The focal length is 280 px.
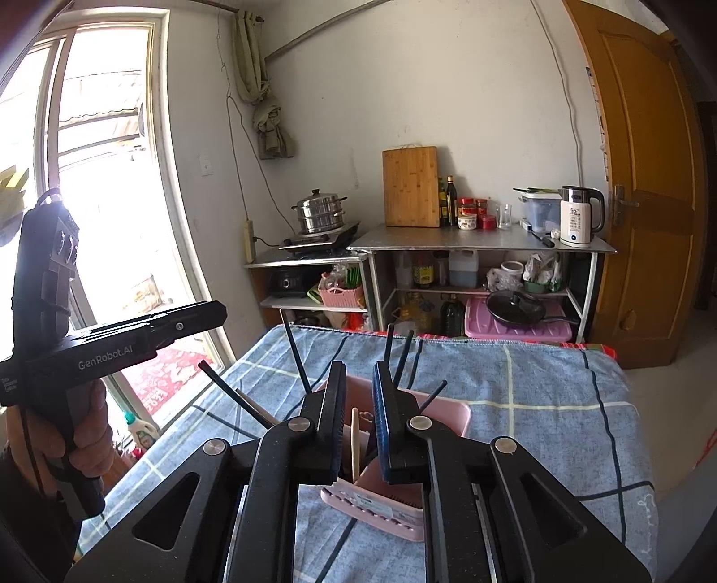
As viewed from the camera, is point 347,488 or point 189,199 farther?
point 189,199

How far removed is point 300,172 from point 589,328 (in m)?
1.878

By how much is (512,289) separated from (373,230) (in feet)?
2.617

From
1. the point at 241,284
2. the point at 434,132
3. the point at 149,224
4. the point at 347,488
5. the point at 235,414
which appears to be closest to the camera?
the point at 347,488

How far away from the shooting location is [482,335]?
1.131m

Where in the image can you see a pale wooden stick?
(356,443)

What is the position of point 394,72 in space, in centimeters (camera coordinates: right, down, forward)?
(20.7, -126.7, 113.2)

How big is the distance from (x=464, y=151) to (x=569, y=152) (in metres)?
0.613

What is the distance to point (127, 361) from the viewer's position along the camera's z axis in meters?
0.098

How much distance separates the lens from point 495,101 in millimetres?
1015

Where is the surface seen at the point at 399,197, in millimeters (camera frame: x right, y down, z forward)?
(234, -563, 1415)

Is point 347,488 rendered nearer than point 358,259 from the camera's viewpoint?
Yes

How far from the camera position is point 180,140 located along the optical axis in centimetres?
97.1

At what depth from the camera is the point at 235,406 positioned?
1.427ft

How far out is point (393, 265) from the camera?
1.512 meters

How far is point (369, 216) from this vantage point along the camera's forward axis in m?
1.587

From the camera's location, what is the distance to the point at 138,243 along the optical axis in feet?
9.366

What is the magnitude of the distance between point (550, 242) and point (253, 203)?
59.80 inches
